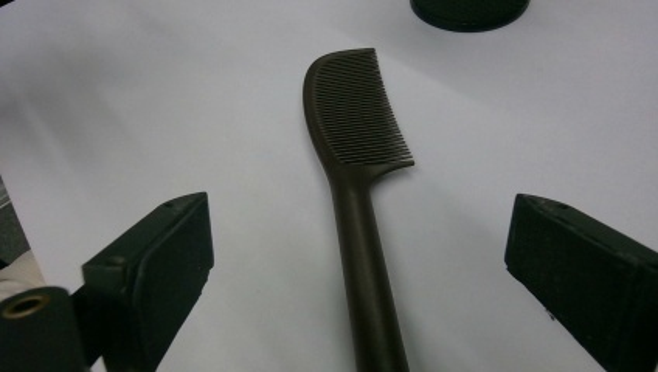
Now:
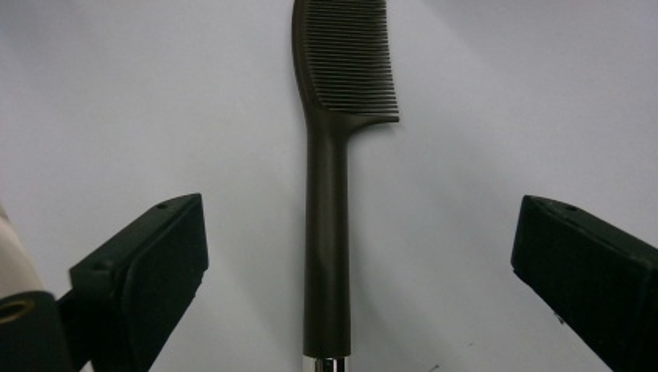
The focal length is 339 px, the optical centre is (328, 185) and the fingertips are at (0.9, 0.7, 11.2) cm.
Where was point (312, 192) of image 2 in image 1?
[344, 240]
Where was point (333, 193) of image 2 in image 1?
[364, 236]
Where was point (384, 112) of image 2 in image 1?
[399, 159]
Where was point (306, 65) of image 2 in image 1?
[321, 132]
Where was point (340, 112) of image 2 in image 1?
[358, 165]
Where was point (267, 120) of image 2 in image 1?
[292, 186]
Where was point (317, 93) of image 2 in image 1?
[334, 153]
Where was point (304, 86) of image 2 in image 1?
[322, 148]
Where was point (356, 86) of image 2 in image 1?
[369, 141]
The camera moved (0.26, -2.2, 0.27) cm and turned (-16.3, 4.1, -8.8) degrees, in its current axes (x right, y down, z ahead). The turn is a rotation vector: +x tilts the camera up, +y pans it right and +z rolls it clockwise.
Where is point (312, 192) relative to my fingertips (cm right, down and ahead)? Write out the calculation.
Same point in image 1: (344, 240)
Lens distortion: small
With the camera's turn undone = (344, 240) rotated by (16.3, -4.1, 8.8) degrees = (319, 143)
Parallax in y = 143 - 192 = -49 px
Pixels from centre = 143 - 185 = -42 px
Depth = (focal length × move down - pixels from centre × move ahead) / parallax = (339 × (-2.2) - (-42) × 0.27) / (-49) = (-745.8 - (-11.34)) / (-49) = -734.46 / (-49) = 15.0 cm
Right of the camera = (x - centre x) × depth / focal length = (312 - 328) × 15.0 / 339 = -0.7 cm
Down from the camera = (y - centre y) × depth / focal length = (192 - 185) × 15.0 / 339 = 0.3 cm
Offset = (right, down, depth) - fingertips = (-0.7, 0.3, 15.0) - (0.9, 0.7, 11.2) = (-1.6, -0.4, 3.8) cm
Between the fingers? no
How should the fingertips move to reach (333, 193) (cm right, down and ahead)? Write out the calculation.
Same point in image 1: (364, 236)
Lens distortion: small
With the camera's turn undone = (364, 236) rotated by (16.3, -4.1, 8.8) degrees = (339, 142)
Parallax in y = 142 - 193 = -51 px
Pixels from centre = 142 - 185 = -43 px
Depth = (focal length × move down - pixels from centre × move ahead) / parallax = (339 × (-2.2) - (-43) × 0.27) / (-51) = (-745.8 - (-11.61)) / (-51) = -734.19 / (-51) = 14.4 cm
Right of the camera = (x - centre x) × depth / focal length = (333 - 328) × 14.4 / 339 = 0.2 cm
Down from the camera = (y - centre y) × depth / focal length = (193 - 185) × 14.4 / 339 = 0.3 cm
Offset = (right, down, depth) - fingertips = (0.2, 0.3, 14.4) - (0.9, 0.7, 11.2) = (-0.7, -0.4, 3.2) cm
Between the fingers? no
